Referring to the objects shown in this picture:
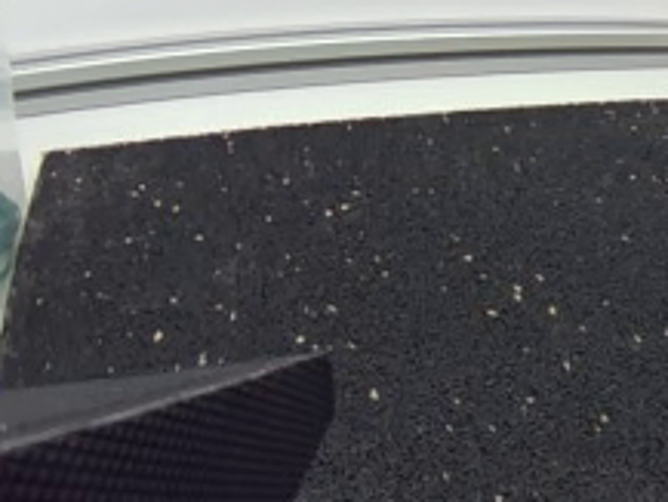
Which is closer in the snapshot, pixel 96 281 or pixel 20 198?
pixel 96 281

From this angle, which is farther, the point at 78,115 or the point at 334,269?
the point at 78,115

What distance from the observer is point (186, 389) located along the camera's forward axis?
0.282 feet

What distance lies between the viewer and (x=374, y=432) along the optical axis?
11.82 inches

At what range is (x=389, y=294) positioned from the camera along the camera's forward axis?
1.201 feet

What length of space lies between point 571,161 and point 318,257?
195 mm

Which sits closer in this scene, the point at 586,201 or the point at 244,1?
the point at 586,201

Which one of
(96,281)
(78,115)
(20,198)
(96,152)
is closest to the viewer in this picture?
(96,281)

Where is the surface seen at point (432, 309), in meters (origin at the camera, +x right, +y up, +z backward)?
(0.050, -0.030, -0.357)

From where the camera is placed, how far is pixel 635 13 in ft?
2.025

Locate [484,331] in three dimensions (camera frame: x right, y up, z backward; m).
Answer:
(0.074, -0.040, -0.343)

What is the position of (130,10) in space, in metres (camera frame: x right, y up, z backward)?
(-0.180, 0.190, -0.547)

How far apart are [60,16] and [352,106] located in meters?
0.264

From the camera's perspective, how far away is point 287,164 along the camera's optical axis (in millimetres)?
458

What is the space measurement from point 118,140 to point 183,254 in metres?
0.158

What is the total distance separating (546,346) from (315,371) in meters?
0.245

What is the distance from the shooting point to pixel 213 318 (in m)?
0.355

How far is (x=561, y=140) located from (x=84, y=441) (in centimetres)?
46.7

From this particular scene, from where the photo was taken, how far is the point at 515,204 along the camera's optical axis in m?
0.423

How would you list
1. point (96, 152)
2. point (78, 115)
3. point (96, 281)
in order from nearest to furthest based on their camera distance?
point (96, 281), point (96, 152), point (78, 115)

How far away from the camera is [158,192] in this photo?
43.6 centimetres

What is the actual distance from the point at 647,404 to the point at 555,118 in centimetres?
27.0

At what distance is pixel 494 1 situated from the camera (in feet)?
1.940
